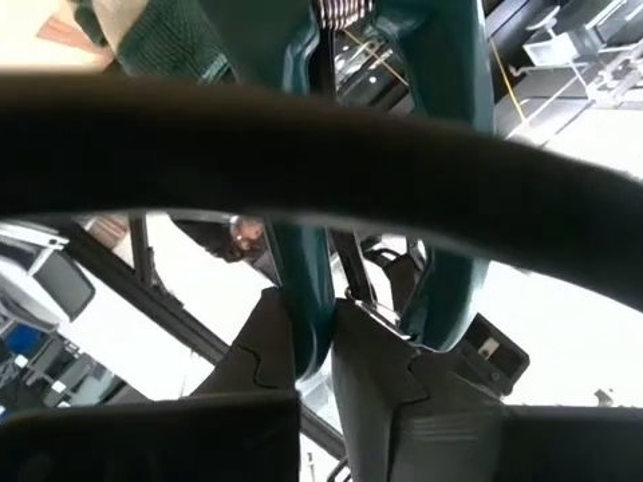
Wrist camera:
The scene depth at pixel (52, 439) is 0.033 metres.
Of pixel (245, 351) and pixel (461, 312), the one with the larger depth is pixel (461, 312).
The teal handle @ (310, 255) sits 0.087 metres from the camera.
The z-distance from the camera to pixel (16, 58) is 0.332 metres.
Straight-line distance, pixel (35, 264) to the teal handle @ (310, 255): 2.498 metres.
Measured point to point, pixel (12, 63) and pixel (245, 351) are 0.389 metres apart.
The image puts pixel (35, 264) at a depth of 2.107 metres.
